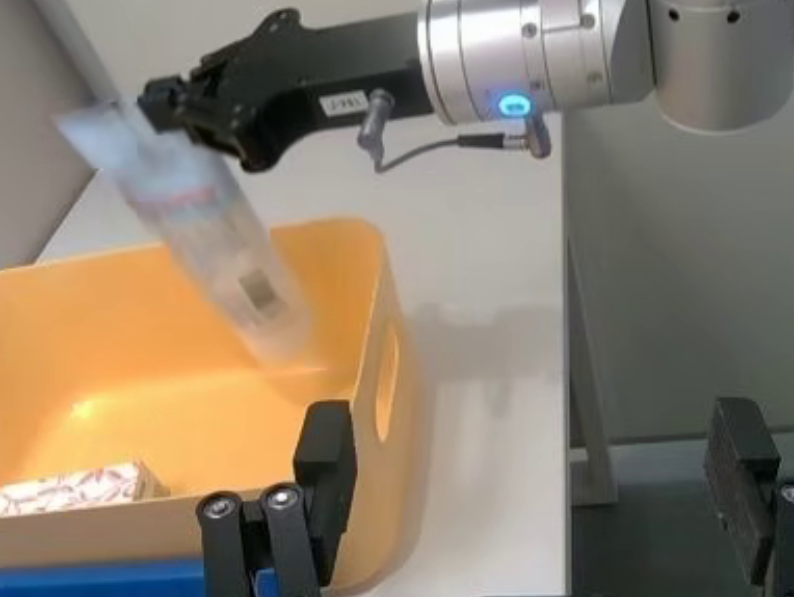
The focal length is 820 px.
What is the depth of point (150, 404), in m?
0.546
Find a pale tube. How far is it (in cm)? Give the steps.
Position in the image: (192, 234)
Edge pixels: (108, 107), (307, 333)
Apparent span = √((307 - 108)² + (333 - 107)²) = 301 px
Actual span ≈ 16.1 cm
Depth = focal length · actual span / apparent span = 820 · 16.1 / 301 = 43.9 cm
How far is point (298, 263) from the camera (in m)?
0.472
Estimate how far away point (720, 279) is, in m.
1.051
